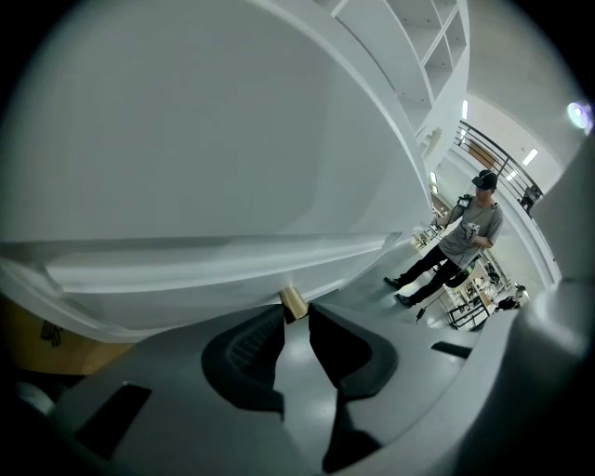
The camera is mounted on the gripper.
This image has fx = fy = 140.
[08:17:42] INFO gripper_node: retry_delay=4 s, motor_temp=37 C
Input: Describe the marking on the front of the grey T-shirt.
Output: The grey T-shirt has a pale whitish graphic on its chest.
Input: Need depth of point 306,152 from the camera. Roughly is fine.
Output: 5 cm
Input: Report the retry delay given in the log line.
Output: The retry delay is 4 s.
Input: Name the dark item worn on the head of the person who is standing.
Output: A cap
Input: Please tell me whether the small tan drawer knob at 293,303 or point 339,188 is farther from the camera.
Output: The small tan drawer knob at 293,303
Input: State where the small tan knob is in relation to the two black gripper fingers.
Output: The tan knob is right by the tips of the two black gripper fingers, roughly between them.
